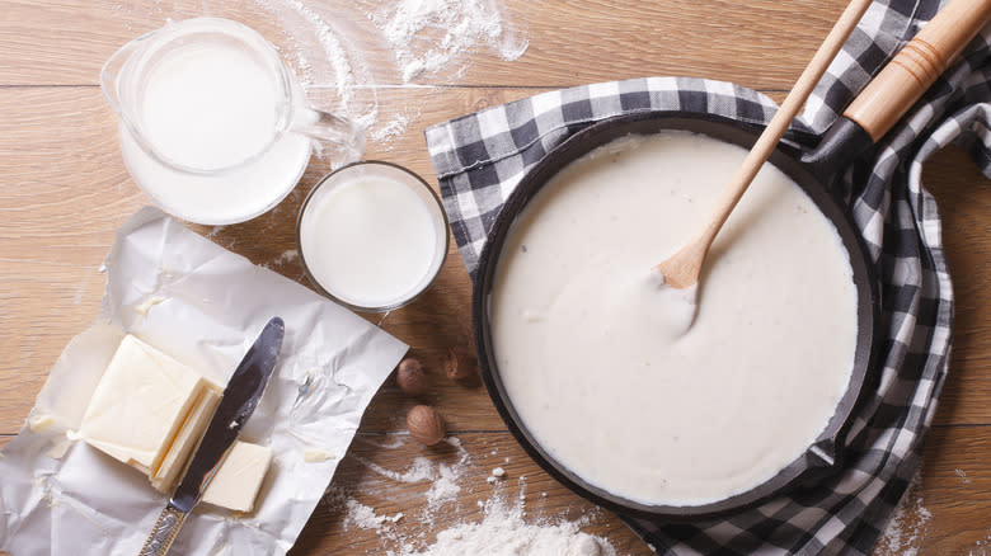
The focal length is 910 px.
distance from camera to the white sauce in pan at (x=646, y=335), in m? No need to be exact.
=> 0.55
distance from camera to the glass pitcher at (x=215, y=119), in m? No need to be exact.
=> 0.57
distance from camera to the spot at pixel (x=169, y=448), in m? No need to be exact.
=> 0.59
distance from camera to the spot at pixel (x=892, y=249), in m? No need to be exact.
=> 0.61
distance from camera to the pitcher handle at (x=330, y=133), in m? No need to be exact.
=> 0.57
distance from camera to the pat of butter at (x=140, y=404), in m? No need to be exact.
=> 0.58
